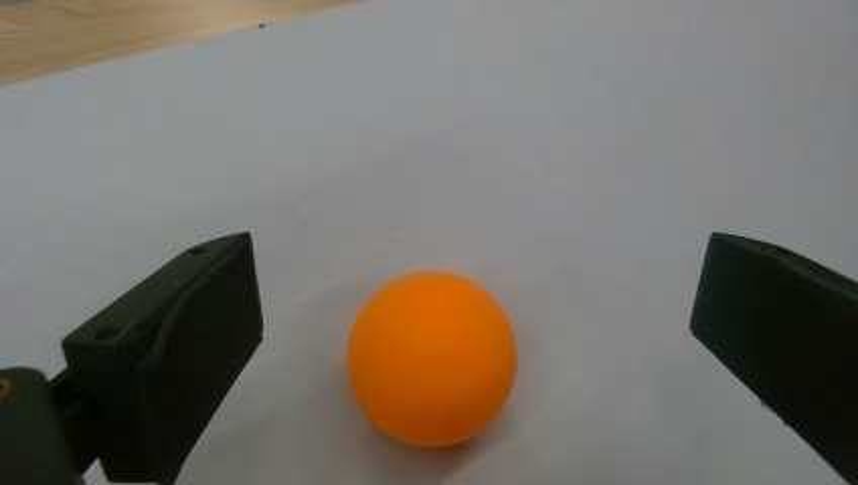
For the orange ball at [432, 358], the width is 0.04 meters.
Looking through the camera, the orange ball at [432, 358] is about 0.09 meters away.
